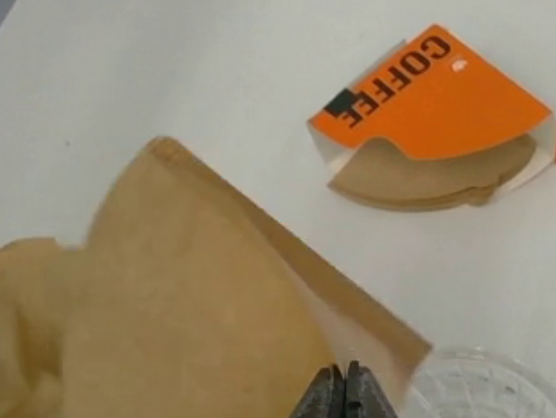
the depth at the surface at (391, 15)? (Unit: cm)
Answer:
That's 63.2 cm.
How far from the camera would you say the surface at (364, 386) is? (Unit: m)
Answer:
I'd say 0.124 m.
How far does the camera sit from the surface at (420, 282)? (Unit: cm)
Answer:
Around 50.6 cm.
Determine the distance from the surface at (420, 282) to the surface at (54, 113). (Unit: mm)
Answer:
Approximately 424 mm.
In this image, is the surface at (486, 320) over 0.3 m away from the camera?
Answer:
Yes.
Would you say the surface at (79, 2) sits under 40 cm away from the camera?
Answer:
No.
